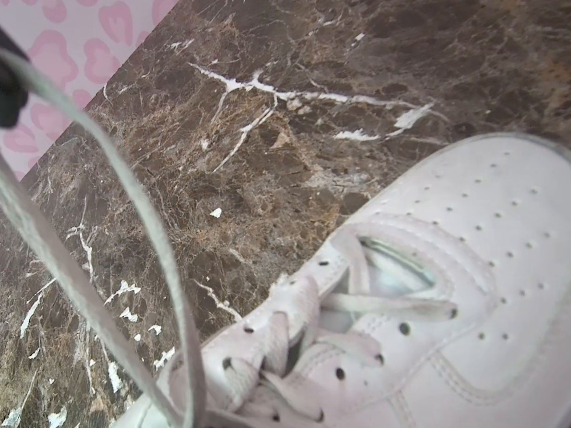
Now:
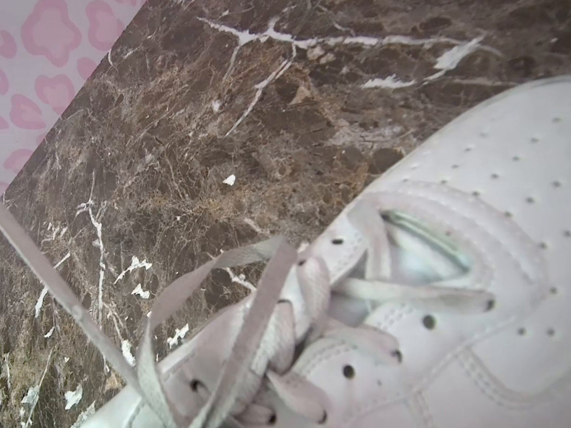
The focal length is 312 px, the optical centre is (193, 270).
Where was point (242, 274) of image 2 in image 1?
[226, 301]
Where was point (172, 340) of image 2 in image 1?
[159, 362]
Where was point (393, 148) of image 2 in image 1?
[360, 193]
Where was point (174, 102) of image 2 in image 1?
[166, 137]
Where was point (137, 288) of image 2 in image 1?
[126, 312]
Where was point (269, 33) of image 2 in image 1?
[254, 83]
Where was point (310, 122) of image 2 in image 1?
[289, 165]
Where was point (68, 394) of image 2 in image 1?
[52, 416]
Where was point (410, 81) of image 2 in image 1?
[374, 135]
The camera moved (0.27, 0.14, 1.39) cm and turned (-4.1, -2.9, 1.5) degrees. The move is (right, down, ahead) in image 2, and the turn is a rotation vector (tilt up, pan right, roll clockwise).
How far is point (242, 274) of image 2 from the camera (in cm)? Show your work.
In image 1: (226, 301)
Lens distortion: small
Without the rotation = (226, 301) rotated by (4.1, 2.9, -1.5) degrees = (242, 278)
Parallax in y = 278 - 274 = 4 px, too small to triangulate
Depth by eye ≈ 20.8 cm
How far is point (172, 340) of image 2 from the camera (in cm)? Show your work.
In image 1: (159, 362)
Lens distortion: small, but non-square pixels can throw off triangulation
Depth by eye ≈ 22.4 cm
